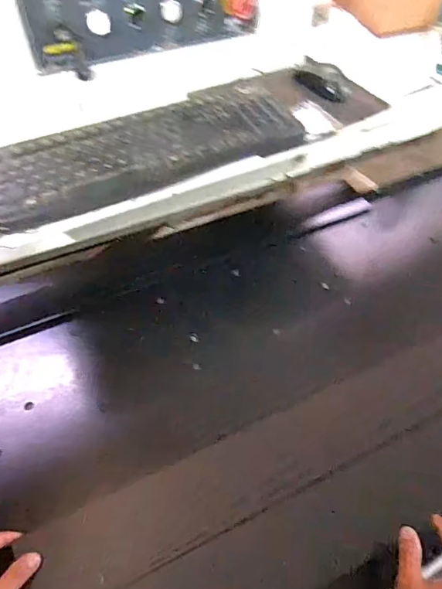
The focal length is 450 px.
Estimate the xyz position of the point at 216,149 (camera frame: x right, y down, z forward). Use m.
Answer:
(-0.004, -0.204, 0.648)

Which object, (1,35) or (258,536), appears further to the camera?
(1,35)

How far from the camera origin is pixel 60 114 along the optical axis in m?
0.724

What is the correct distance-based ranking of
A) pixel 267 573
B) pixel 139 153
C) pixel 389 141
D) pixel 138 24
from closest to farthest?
pixel 267 573 → pixel 139 153 → pixel 138 24 → pixel 389 141

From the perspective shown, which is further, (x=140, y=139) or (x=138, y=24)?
(x=138, y=24)

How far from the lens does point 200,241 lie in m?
0.836

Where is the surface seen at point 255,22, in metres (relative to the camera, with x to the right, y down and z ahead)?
(0.064, -0.480, 0.820)

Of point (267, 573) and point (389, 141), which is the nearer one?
point (267, 573)

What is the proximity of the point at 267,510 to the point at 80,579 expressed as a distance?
0.722ft

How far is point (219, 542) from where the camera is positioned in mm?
515

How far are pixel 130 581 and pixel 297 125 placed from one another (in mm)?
670

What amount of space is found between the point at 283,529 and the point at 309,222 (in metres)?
0.610

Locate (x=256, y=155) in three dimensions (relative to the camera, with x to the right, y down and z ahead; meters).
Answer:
(0.055, -0.206, 0.679)

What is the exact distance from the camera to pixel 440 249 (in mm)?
878

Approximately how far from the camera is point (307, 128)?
0.727 meters

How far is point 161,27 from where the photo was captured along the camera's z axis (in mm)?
746

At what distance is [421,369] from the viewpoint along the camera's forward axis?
0.680 metres

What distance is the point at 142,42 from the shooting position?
0.743m

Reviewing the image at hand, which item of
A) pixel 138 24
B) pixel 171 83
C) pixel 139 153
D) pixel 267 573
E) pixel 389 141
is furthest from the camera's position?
pixel 389 141

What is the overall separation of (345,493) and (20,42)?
0.752 metres

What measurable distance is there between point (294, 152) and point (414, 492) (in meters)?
0.511

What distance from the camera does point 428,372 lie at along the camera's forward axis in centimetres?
67.2

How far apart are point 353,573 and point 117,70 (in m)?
0.787
